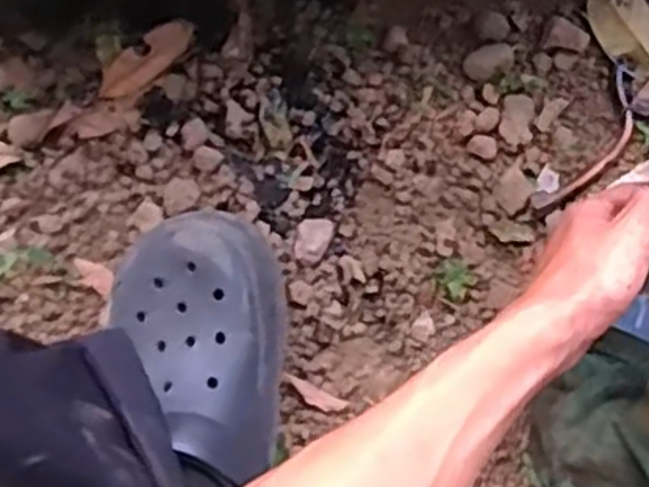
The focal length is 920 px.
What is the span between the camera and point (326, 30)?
0.661 meters

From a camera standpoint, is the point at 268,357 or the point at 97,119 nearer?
the point at 268,357

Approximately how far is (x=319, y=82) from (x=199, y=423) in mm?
245

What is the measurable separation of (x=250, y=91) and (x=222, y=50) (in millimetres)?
40

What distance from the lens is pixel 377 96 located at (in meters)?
0.654

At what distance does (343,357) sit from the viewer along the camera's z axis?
0.648m

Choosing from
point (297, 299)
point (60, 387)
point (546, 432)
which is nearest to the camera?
point (60, 387)

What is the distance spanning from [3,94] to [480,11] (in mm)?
342

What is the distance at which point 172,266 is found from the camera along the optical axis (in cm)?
59.9

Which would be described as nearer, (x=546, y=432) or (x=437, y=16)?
(x=546, y=432)

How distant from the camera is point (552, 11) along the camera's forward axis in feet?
2.097

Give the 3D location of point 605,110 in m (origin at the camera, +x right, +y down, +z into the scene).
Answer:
(0.202, -0.095, 0.635)

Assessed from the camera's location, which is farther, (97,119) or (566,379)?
(97,119)

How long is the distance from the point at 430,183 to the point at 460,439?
267 millimetres

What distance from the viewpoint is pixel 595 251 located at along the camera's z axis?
0.472 m

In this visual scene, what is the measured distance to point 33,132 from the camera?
0.681m

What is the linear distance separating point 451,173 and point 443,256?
59 mm

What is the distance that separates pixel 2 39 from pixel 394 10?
0.903 ft

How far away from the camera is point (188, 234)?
1.955 feet

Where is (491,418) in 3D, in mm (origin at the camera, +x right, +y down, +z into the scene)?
(77, 80, 426)

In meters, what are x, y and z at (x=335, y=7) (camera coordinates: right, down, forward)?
(0.008, -0.172, 0.665)

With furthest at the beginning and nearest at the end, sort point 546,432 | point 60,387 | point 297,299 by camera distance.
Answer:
point 297,299 → point 546,432 → point 60,387
